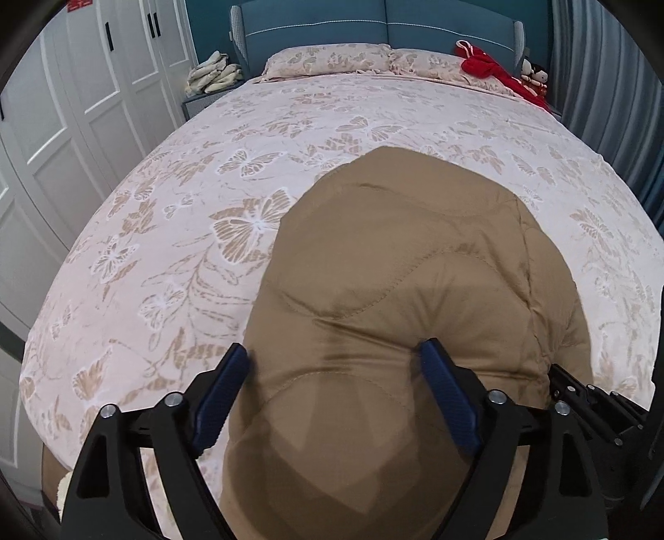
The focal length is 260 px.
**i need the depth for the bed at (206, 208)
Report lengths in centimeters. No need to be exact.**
I'd estimate 36 centimeters.

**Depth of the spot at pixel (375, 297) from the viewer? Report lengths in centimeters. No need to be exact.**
About 11 centimeters from the camera.

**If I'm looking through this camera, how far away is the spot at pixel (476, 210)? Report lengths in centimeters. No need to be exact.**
Around 13 centimeters.

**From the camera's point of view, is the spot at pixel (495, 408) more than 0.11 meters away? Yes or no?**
no

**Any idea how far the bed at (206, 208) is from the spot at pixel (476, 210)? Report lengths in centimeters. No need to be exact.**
About 37 centimeters.

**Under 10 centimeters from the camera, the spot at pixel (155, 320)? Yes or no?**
no

